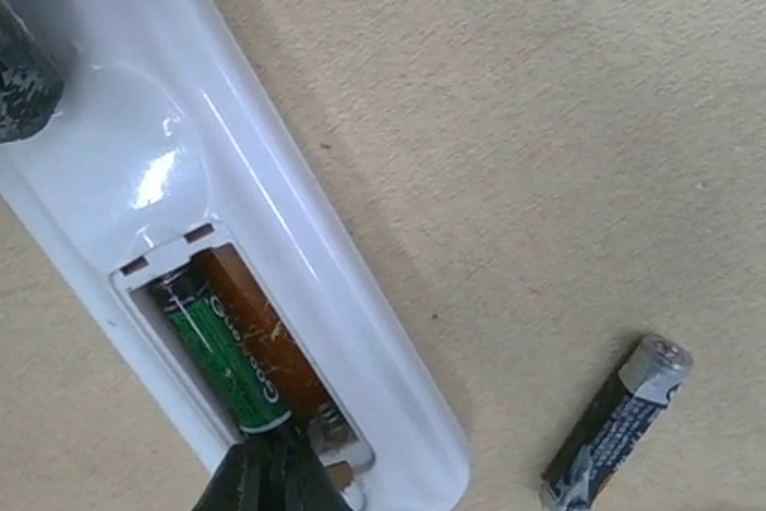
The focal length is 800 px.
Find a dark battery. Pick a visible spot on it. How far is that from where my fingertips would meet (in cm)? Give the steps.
Where the fingertips would meet: at (274, 439), depth ≈ 14.8 cm
Dark battery: at (635, 392), depth ≈ 15.0 cm
Forward = object depth − fingertip depth = 15.0 − 14.8 = 0.2 cm
Right of the fingertips ≈ 6.8 cm
Down from the fingertips ≈ -0.8 cm
Distance = √(forward² + right² + down²) = √(0.2² + 6.8² + (-0.8)²) = 6.8 cm
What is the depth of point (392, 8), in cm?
13.2
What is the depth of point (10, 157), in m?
0.131
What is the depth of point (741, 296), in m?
0.148
